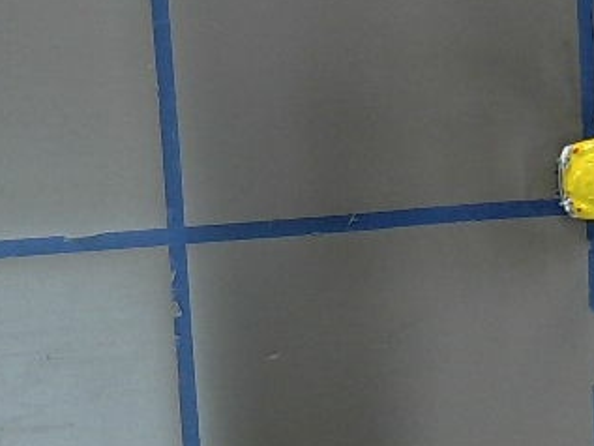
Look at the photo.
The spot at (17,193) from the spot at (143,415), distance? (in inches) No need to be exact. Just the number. 6
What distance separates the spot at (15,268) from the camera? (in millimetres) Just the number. 481
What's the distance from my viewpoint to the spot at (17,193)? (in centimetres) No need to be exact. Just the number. 48
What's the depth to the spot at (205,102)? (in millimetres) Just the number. 491
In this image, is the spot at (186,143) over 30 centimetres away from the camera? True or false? True
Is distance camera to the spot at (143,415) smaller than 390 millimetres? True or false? False
